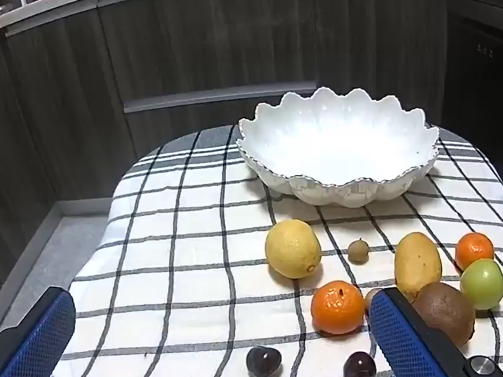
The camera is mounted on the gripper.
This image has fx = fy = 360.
A horizontal scan of the image sees the small dark fruit at (360, 366) before the brown kiwi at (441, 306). At which edge, right or left, does the scan finish?
right
If the image were flipped horizontally, which would be further left, the brown kiwi or the lemon?
the brown kiwi
